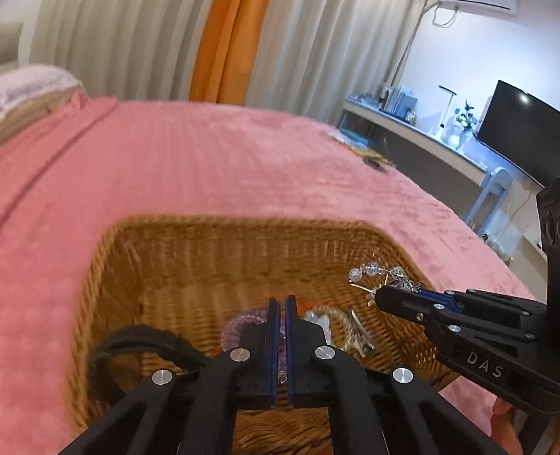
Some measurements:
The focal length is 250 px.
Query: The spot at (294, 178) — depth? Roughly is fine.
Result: 50 cm
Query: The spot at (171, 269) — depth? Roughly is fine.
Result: 21 cm
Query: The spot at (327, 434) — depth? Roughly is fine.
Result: 9 cm
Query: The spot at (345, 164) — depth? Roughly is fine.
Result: 70 cm
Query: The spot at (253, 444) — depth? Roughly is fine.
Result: 8 cm
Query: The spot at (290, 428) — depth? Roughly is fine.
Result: 10 cm
